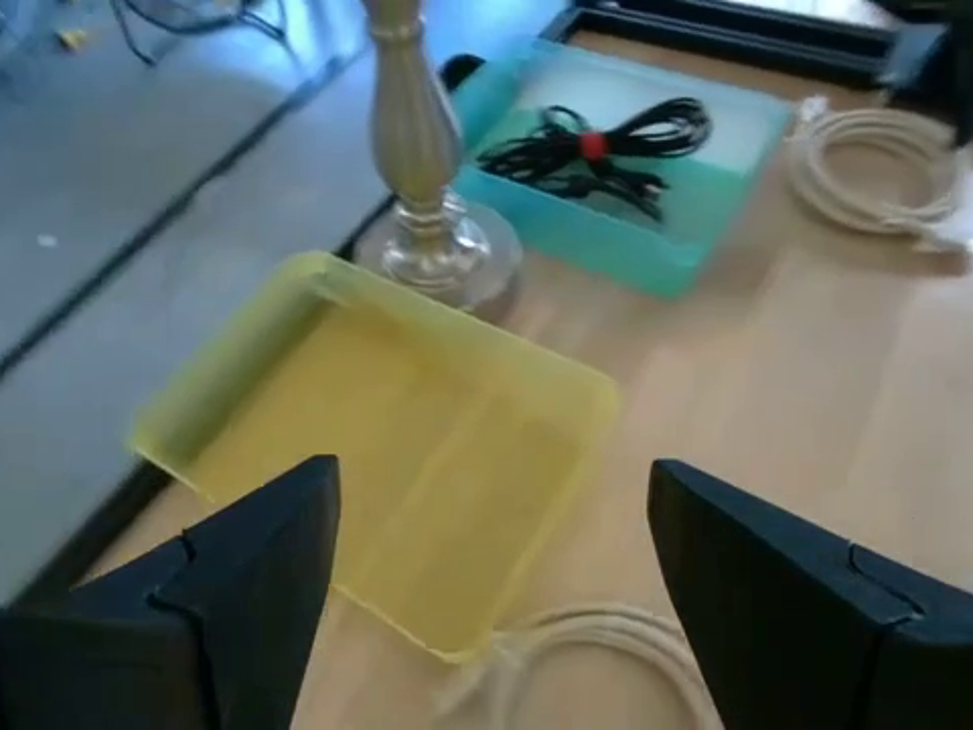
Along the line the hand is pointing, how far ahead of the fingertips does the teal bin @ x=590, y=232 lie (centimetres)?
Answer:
About 40.3 centimetres, forward only.
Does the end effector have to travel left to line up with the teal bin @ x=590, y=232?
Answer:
No
